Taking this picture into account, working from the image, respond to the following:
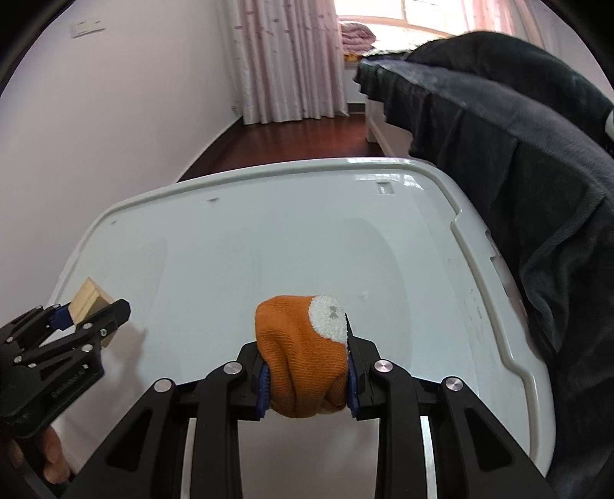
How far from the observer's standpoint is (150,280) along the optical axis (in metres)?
0.216

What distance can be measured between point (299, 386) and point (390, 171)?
0.983ft

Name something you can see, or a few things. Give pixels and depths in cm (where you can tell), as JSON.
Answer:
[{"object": "lid", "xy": [237, 245], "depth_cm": 23.3}, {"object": "block", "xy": [90, 303]}, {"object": "balled orange knit glove", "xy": [303, 357], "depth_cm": 7.8}]

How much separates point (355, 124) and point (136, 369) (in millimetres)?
1796

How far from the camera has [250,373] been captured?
0.253 feet

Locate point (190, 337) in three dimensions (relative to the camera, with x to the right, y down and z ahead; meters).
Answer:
(-0.099, 0.059, 0.171)

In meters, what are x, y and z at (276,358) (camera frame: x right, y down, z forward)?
(-0.012, 0.034, 0.081)

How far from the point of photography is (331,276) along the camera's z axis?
0.642 ft

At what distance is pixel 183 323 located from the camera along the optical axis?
180 millimetres

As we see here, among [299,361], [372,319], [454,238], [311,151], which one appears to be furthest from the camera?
[311,151]

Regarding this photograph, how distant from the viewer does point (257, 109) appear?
5.015 ft

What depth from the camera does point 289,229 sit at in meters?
0.239

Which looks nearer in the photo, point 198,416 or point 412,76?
point 198,416

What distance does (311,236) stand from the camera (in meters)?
0.228

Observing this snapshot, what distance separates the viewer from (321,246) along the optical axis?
0.716 ft

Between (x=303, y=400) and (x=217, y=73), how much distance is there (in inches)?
72.95

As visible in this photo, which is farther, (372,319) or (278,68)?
(278,68)

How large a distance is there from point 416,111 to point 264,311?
46.8cm
